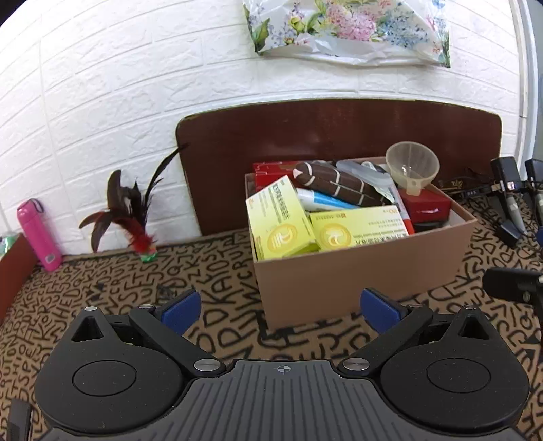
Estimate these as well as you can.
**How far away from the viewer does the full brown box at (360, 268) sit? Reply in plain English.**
It's roughly 272 mm from the lens.

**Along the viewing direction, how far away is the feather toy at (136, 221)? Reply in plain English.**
I'd say 403 mm.

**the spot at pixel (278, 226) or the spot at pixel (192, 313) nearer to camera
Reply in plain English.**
It looks like the spot at pixel (192, 313) is nearer.

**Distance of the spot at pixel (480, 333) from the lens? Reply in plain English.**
The camera is 68 mm from the spot at pixel (480, 333).

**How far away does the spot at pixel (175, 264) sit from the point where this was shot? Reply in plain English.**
Maybe 449 mm.

